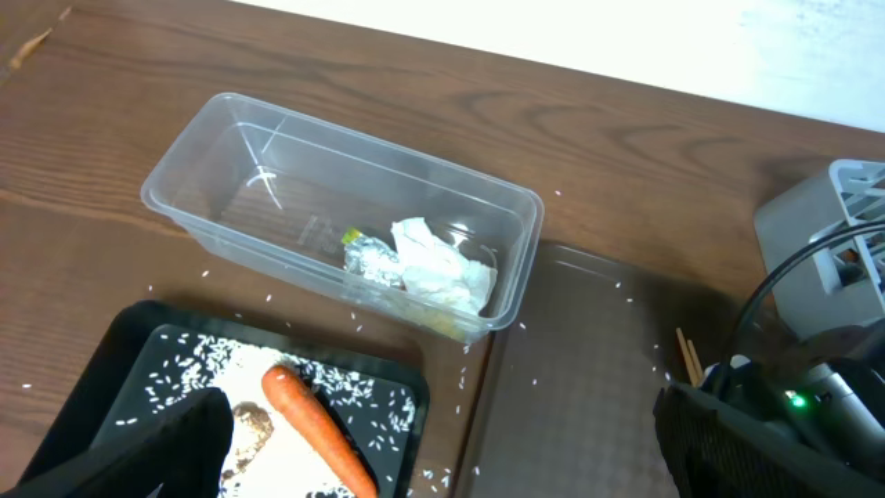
What distance lies between the black tray located at (105, 400) and the tips of the gripper, in millimetres?

403 mm

